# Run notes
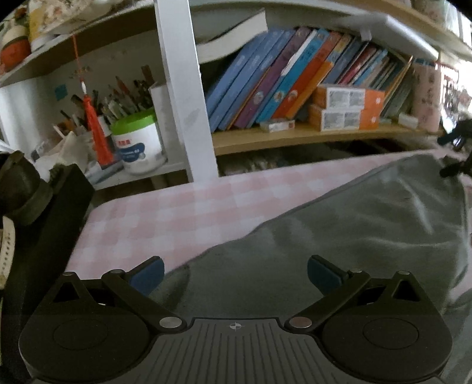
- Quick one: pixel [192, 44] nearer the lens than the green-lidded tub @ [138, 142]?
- Yep.
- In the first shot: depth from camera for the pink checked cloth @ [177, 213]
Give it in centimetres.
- ~27.4 centimetres.
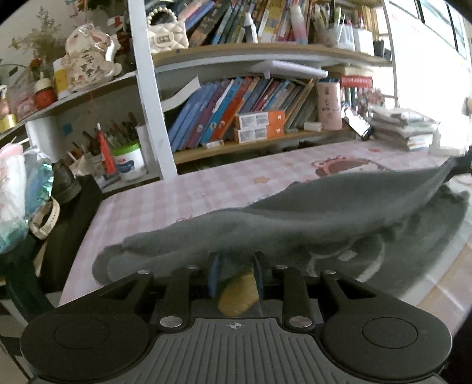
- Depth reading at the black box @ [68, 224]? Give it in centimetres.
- ~34.5 centimetres.
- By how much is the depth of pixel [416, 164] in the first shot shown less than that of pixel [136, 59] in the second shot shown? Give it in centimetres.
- 10.7 centimetres.
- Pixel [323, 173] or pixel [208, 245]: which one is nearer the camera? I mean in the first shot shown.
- Pixel [208, 245].
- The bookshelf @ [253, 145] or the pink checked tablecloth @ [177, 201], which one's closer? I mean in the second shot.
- The pink checked tablecloth.
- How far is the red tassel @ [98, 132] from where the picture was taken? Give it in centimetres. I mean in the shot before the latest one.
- ~28.7 centimetres.
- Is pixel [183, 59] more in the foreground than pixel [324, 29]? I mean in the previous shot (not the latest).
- Yep.
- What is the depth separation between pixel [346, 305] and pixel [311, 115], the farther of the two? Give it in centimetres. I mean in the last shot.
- ~62.8 centimetres.
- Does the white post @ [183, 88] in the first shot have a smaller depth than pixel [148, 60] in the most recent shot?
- Yep.
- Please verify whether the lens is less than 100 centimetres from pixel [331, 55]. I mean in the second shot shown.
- Yep.
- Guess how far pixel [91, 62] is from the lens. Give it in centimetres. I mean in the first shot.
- ~41.8 centimetres.
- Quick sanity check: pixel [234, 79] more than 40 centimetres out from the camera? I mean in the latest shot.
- Yep.
